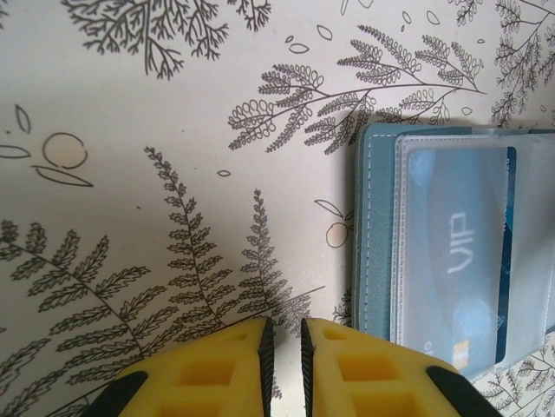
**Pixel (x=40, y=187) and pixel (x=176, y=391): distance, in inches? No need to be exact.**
2

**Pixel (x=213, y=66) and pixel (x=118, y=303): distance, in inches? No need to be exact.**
2

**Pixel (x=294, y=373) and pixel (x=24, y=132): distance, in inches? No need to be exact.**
4

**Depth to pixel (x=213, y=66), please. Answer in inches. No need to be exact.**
3

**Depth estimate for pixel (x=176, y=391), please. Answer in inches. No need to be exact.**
2

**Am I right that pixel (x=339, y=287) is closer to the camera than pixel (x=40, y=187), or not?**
no

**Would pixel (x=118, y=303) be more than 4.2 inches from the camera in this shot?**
no

